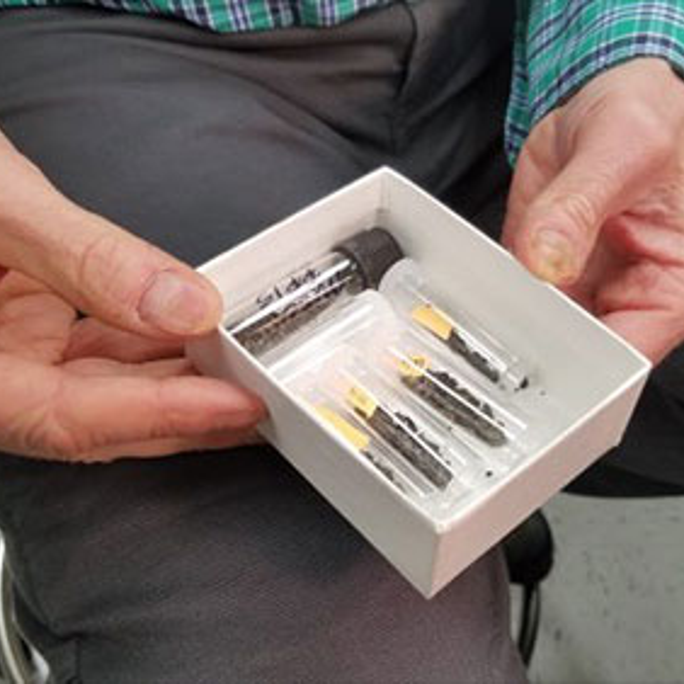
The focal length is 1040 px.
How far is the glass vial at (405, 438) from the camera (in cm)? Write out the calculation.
Endpoints: (350, 388), (450, 482)
Physical size ~ 6.4 cm
Size in the image = sqrt((450 - 350)**2 + (482 - 388)**2) = 137 px
Depth = focal length * physical size / size in the image = 1040 * 6.4 / 137 = 48.6 cm
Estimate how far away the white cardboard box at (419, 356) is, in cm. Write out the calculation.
Endpoints: (261, 230), (541, 507)
Physical size ~ 16.8 cm
Size in the image = sqrt((541 - 261)**2 + (507 - 230)**2) = 394 px
Depth = focal length * physical size / size in the image = 1040 * 16.8 / 394 = 44.3 cm
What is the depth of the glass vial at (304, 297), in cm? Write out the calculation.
Endpoints: (237, 342), (395, 239)
Physical size ~ 9.0 cm
Size in the image = sqrt((395 - 237)**2 + (342 - 239)**2) = 189 px
Depth = focal length * physical size / size in the image = 1040 * 9.0 / 189 = 49.5 cm
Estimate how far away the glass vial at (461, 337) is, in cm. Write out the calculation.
Endpoints: (390, 269), (519, 390)
Physical size ~ 8.7 cm
Size in the image = sqrt((519 - 390)**2 + (390 - 269)**2) = 177 px
Depth = focal length * physical size / size in the image = 1040 * 8.7 / 177 = 51.1 cm
